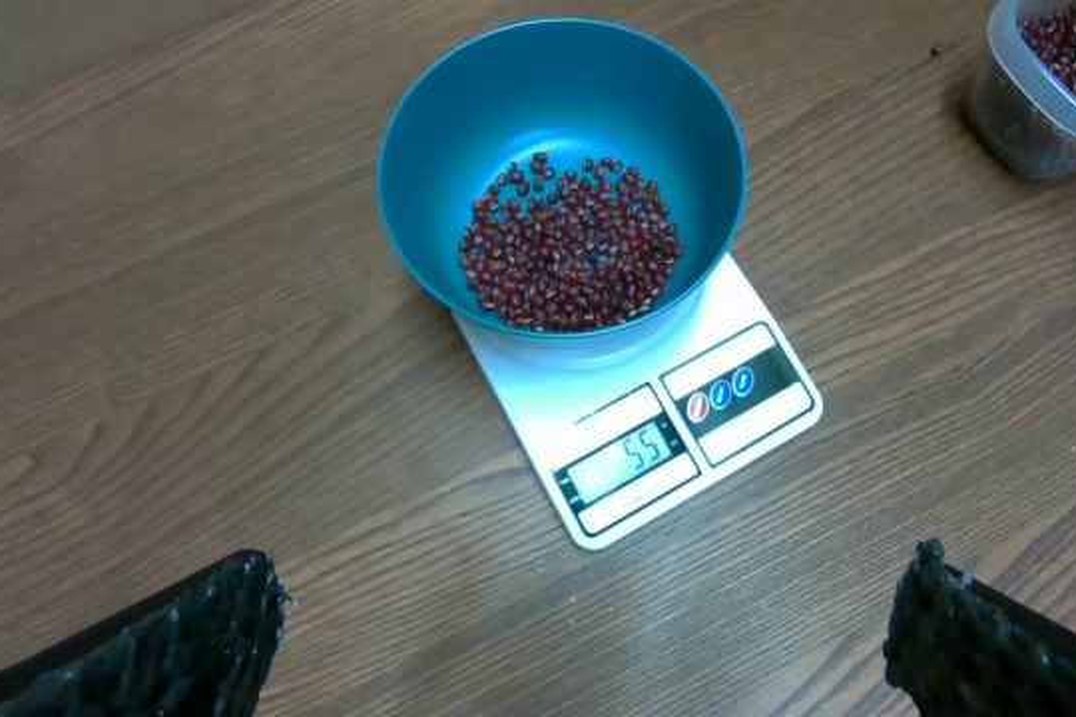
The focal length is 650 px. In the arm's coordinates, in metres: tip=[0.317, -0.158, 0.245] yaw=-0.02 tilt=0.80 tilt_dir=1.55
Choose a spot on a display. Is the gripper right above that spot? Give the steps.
Display: at (636, 451)
Where the gripper would land: (588, 592)
Offset right in the image ≈ 0.024 m
Offset up in the image ≈ 0.069 m
Image right, in the arm's axes = (cos(yaw), sin(yaw)) = (cos(-0.02), sin(-0.02)) = (1.000, -0.020)
Image up, in the arm's axes = (-sin(yaw), cos(yaw)) = (0.020, 1.000)
Move = offset right × image right + offset up × image up = 0.024 × (1.000, -0.020) + 0.069 × (0.020, 1.000) = (0.025, 0.069) m
New position = tip + move = (0.317, -0.158) + (0.025, 0.069) = (0.342, -0.089) m
Distance to move = √(0.025² + 0.069²) = 0.073 m
Lined up (within 0.02 m)? 0.073 ≥ 0.02, so no
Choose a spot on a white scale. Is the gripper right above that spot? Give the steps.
White scale: at (648, 407)
Where the gripper would land: (588, 592)
Offset right in the image ≈ 0.030 m
Offset up in the image ≈ 0.093 m
Image right, in the arm's axes = (cos(yaw), sin(yaw)) = (cos(-0.02), sin(-0.02)) = (1.000, -0.020)
Image up, in the arm's axes = (-sin(yaw), cos(yaw)) = (0.020, 1.000)
Move = offset right × image right + offset up × image up = 0.030 × (1.000, -0.020) + 0.093 × (0.020, 1.000) = (0.032, 0.092) m
New position = tip + move = (0.317, -0.158) + (0.032, 0.092) = (0.349, -0.066) m
Distance to move = √(0.032² + 0.092²) = 0.097 m
Lined up (within 0.02 m)? 0.097 ≥ 0.02, so no
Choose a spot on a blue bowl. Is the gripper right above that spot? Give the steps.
Blue bowl: at (574, 88)
Where the gripper would land: (588, 592)
Offset right in the image ≈ -0.011 m
Offset up in the image ≈ 0.251 m
Image right, in the arm's axes = (cos(yaw), sin(yaw)) = (cos(-0.02), sin(-0.02)) = (1.000, -0.020)
Image up, in the arm's axes = (-sin(yaw), cos(yaw)) = (0.020, 1.000)
Move = offset right × image right + offset up × image up = -0.011 × (1.000, -0.020) + 0.251 × (0.020, 1.000) = (-0.006, 0.251) m
New position = tip + move = (0.317, -0.158) + (-0.006, 0.251) = (0.311, 0.093) m
Distance to move = √((-0.006)² + 0.251²) = 0.251 m
Lined up (within 0.02 m)? 0.251 ≥ 0.02, so no
